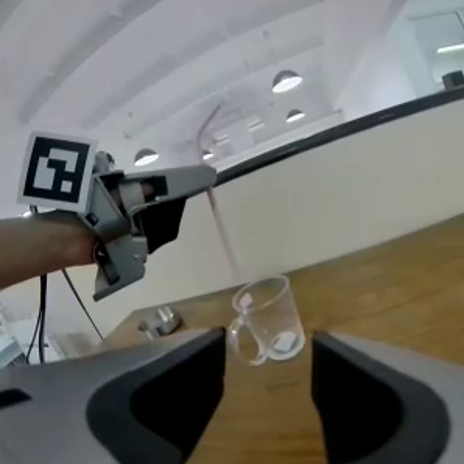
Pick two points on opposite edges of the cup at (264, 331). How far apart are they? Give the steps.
Actual size ≈ 11.6 cm
Edge pixels: (250, 281), (272, 359)
Size in the image = √((272 - 250)² + (359 - 281)²) = 81 px
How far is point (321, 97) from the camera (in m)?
5.15
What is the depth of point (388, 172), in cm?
48.1
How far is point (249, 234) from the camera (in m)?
0.57
